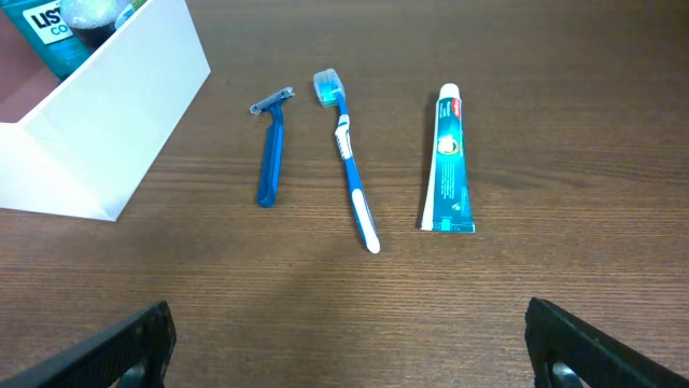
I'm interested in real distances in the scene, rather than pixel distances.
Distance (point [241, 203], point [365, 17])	30.3 cm
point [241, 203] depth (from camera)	26.7 cm
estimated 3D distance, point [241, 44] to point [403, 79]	19.6 cm
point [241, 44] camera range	40.8 cm
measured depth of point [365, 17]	43.6 cm
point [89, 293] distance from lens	22.7 cm
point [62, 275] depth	23.6 cm
